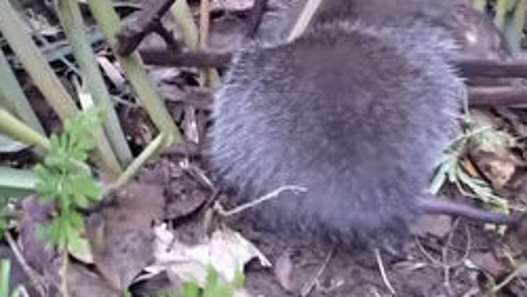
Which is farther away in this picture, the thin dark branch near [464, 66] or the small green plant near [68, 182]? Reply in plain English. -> Between the thin dark branch near [464, 66] and the small green plant near [68, 182], the one lying at greater depth is the thin dark branch.
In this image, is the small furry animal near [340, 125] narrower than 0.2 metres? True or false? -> True.
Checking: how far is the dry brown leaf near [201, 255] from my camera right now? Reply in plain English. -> The dry brown leaf near [201, 255] sits 0.561 metres from the camera.
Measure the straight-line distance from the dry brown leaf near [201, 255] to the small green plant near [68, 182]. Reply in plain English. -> Measured point to point, the dry brown leaf near [201, 255] and the small green plant near [68, 182] are 0.084 metres apart.
